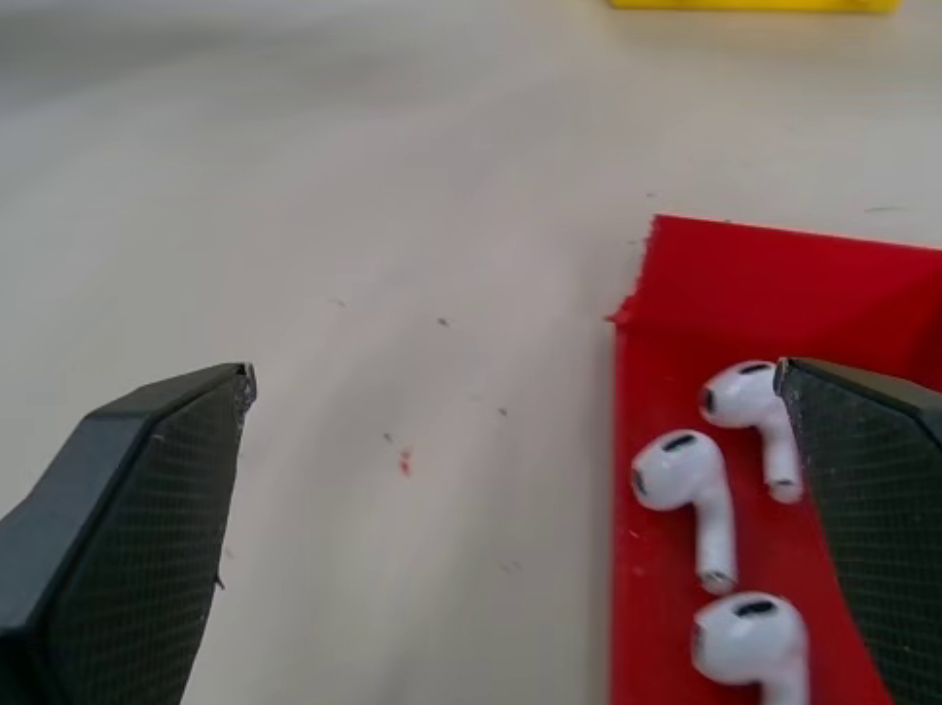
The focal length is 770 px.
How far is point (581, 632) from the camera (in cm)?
15.4
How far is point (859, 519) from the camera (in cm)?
8.4
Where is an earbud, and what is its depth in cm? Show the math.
Location: (678, 469)
Opposite edges: (653, 441), (735, 549)
Apparent span = sqrt((735 - 653)^2 + (549 - 441)^2) = 136 px
Real span: about 2.8 cm
Depth = focal length * real span / apparent span = 770 * 2.8 / 136 = 15.9 cm
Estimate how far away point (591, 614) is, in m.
0.157
